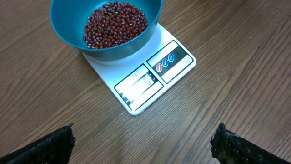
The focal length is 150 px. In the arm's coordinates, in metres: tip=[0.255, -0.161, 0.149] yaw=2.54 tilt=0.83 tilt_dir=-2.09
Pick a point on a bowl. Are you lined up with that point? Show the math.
Bowl: at (68, 32)
Where the gripper would land if lowered straight down: (153, 137)
Gap right in the picture ~ -0.129 m
Gap up in the picture ~ 0.155 m
Picture right, in the arm's axes = (cos(yaw), sin(yaw)) = (cos(2.54), sin(2.54)) = (-0.824, 0.566)
Picture up, in the arm's axes = (-sin(yaw), cos(yaw)) = (-0.566, -0.824)
Move = gap right * picture right + gap up * picture up = -0.129 * (-0.824, 0.566) + 0.155 * (-0.566, -0.824) = (0.019, -0.201) m
Target = tip + move = (0.255, -0.161) + (0.019, -0.201) = (0.274, -0.362) m
Distance to move = sqrt(0.019**2 + (-0.201)**2) = 0.202 m
Lined up (within 0.02 m)? 0.202 >= 0.02, so no
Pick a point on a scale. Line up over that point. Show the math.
Scale: at (152, 77)
Where the gripper would land if lowered straight down: (153, 137)
Gap right in the picture ~ 0.001 m
Gap up in the picture ~ 0.098 m
Picture right, in the arm's axes = (cos(yaw), sin(yaw)) = (cos(2.54), sin(2.54)) = (-0.824, 0.566)
Picture up, in the arm's axes = (-sin(yaw), cos(yaw)) = (-0.566, -0.824)
Move = gap right * picture right + gap up * picture up = 0.001 * (-0.824, 0.566) + 0.098 * (-0.566, -0.824) = (-0.056, -0.080) m
Target = tip + move = (0.255, -0.161) + (-0.056, -0.080) = (0.199, -0.241) m
Distance to move = sqrt((-0.056)**2 + (-0.080)**2) = 0.098 m
Lined up to begin with (within 0.02 m)? 0.098 >= 0.02, so no
